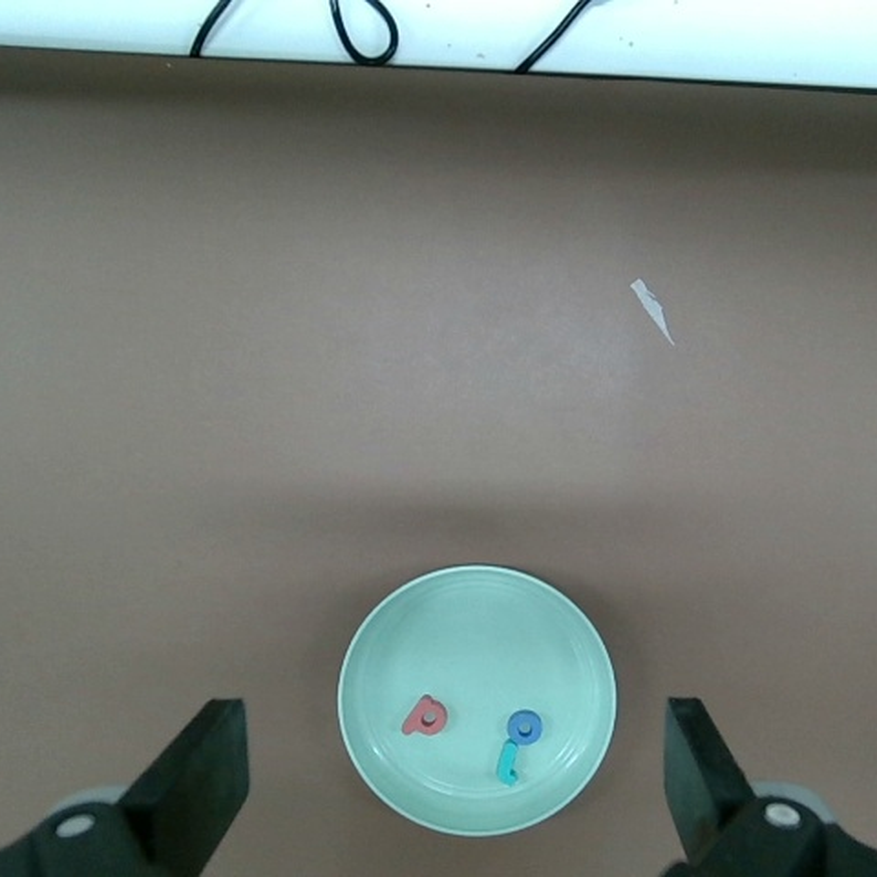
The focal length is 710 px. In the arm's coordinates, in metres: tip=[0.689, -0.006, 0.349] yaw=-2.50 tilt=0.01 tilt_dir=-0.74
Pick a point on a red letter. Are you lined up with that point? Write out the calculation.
Red letter: pixel (428, 715)
Spot straight below the gripper: (490, 495)
Gap right in the picture: about -0.049 m
Gap up in the picture: about -0.161 m
Picture right, in the arm's axes = (cos(yaw), sin(yaw)) = (cos(-2.50), sin(-2.50)) = (-0.801, -0.598)
Picture up, in the arm's axes = (-sin(yaw), cos(yaw)) = (0.598, -0.801)
Move = gap right * picture right + gap up * picture up = -0.049 * (-0.801, -0.598) + (-0.161) * (0.598, -0.801) = (-0.057, 0.158) m
Target = tip + move = (0.689, -0.006) + (-0.057, 0.158) = (0.632, 0.152) m
Distance to move = sqrt((-0.057)^2 + 0.158^2) = 0.168 m
Lined up (within 0.02 m)? 0.168 >= 0.02, so no
